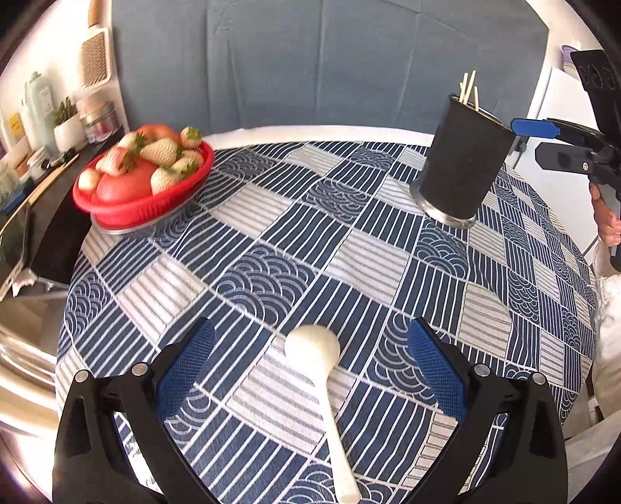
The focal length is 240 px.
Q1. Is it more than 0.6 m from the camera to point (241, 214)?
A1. No

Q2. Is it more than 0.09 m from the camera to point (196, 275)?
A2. Yes

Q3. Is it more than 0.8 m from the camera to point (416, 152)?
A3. No

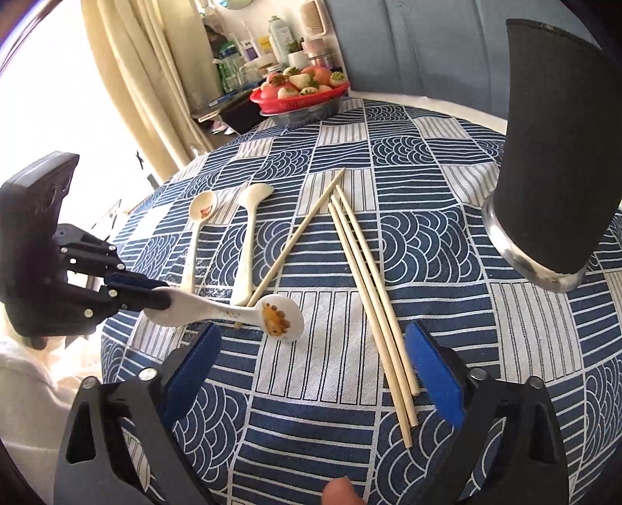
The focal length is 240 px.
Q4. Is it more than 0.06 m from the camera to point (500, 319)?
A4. Yes

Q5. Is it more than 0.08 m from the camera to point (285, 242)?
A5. Yes

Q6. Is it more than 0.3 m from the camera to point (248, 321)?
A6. No

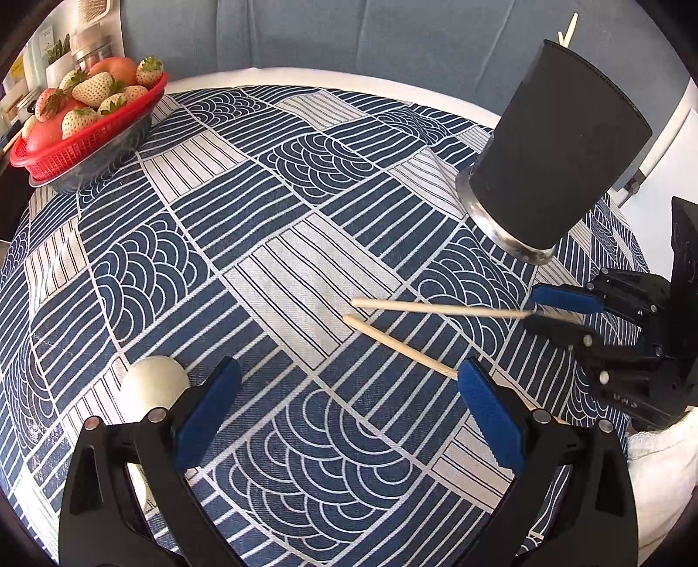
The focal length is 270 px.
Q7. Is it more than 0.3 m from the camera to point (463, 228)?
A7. No

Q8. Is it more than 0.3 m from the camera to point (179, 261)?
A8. No

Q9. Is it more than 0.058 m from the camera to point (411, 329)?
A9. Yes

